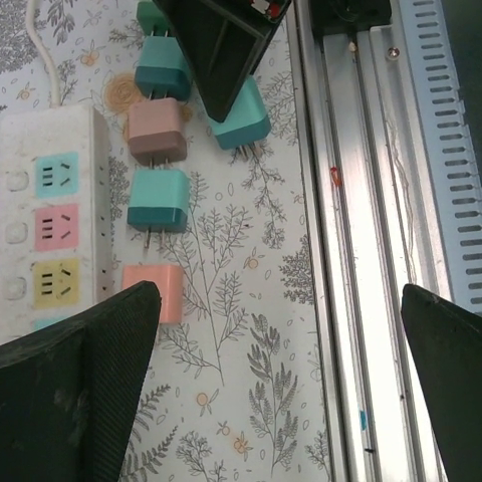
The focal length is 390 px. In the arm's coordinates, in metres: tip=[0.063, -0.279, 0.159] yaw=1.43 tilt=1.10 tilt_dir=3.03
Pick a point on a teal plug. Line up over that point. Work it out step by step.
Teal plug: at (246, 125)
Where the gripper would land: (294, 312)
Error right in the image ≈ -0.034 m
Error up in the image ≈ 0.138 m
Image right, in the arm's axes = (cos(yaw), sin(yaw)) = (cos(1.43), sin(1.43)) = (0.140, 0.990)
Image up, in the arm's axes = (-sin(yaw), cos(yaw)) = (-0.990, 0.140)
Move = error right · image right + error up · image up = -0.034 · (0.140, 0.990) + 0.138 · (-0.990, 0.140) = (-0.141, -0.014) m
Target = tip + move = (0.063, -0.279) + (-0.141, -0.014) = (-0.078, -0.293) m
Length of the move = √((-0.141)² + (-0.014)²) = 0.142 m
Lined up already (within 0.02 m)? 0.142 ≥ 0.02, so no
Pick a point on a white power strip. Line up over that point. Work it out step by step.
White power strip: at (52, 268)
Where the gripper would land: (294, 312)
Error right in the image ≈ -0.175 m
Error up in the image ≈ 0.030 m
Image right, in the arm's axes = (cos(yaw), sin(yaw)) = (cos(1.43), sin(1.43)) = (0.140, 0.990)
Image up, in the arm's axes = (-sin(yaw), cos(yaw)) = (-0.990, 0.140)
Move = error right · image right + error up · image up = -0.175 · (0.140, 0.990) + 0.030 · (-0.990, 0.140) = (-0.054, -0.169) m
Target = tip + move = (0.063, -0.279) + (-0.054, -0.169) = (0.009, -0.448) m
Length of the move = √((-0.054)² + (-0.169)²) = 0.177 m
Lined up already (within 0.02 m)? 0.177 ≥ 0.02, so no
